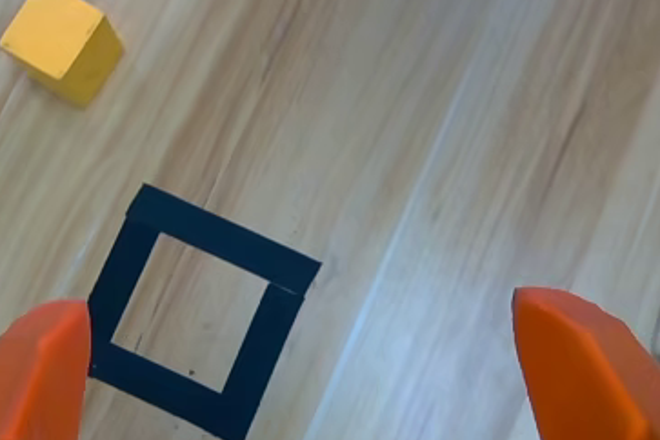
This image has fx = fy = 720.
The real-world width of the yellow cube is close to 0.05 m.
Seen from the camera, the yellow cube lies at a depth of 0.35 m.
